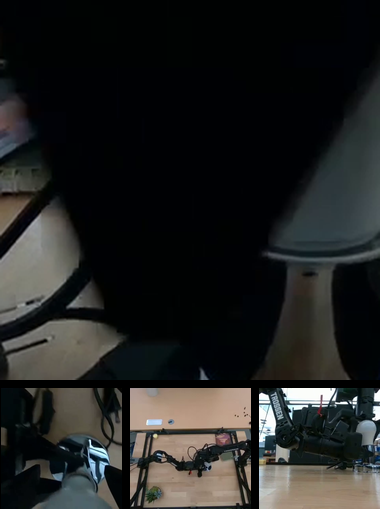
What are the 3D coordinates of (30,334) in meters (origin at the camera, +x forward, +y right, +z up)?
(0.189, -0.057, -0.053)

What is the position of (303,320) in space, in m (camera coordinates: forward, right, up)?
(0.081, 0.019, -0.022)

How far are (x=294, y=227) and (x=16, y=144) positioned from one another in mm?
263

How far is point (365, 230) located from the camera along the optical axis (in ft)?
0.250

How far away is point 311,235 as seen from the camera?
0.251ft

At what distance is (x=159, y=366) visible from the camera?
0.072m

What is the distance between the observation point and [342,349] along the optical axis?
8.5 centimetres

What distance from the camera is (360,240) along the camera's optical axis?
3.03 inches

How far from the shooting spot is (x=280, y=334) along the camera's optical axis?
83 millimetres

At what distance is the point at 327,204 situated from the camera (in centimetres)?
7.3

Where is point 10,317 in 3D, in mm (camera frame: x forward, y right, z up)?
(199, -68, -49)

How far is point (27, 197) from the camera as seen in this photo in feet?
0.947

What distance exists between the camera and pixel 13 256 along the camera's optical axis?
9.43 inches
